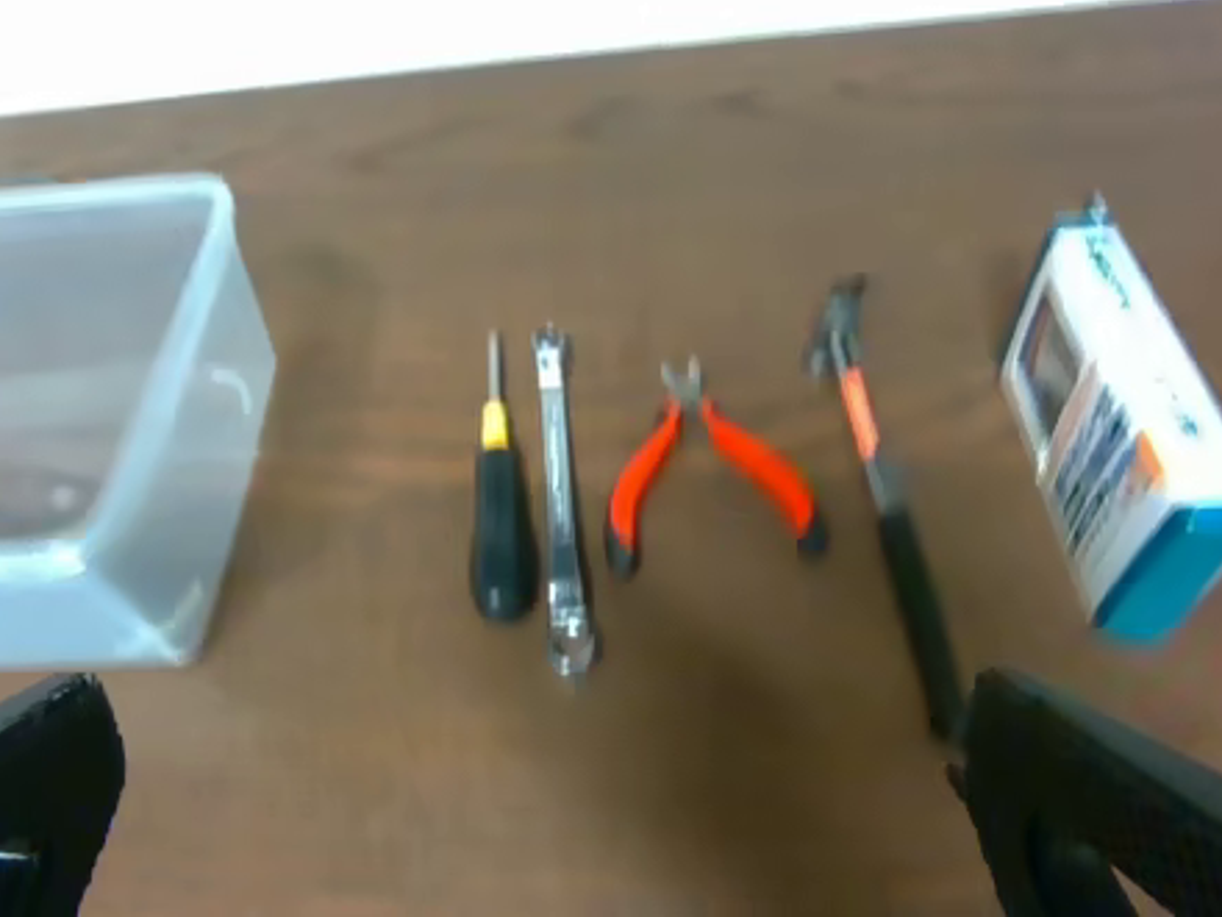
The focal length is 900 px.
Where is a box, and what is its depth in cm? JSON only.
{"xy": [1151, 487], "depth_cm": 27.0}
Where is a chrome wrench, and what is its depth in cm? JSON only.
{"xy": [570, 615], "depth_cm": 32.9}
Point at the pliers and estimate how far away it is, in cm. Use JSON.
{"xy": [742, 448], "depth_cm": 36.7}
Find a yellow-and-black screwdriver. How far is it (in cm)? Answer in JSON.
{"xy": [504, 546], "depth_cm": 34.2}
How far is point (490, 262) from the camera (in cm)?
46.8
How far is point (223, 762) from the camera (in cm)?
31.8
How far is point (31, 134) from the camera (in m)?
0.607
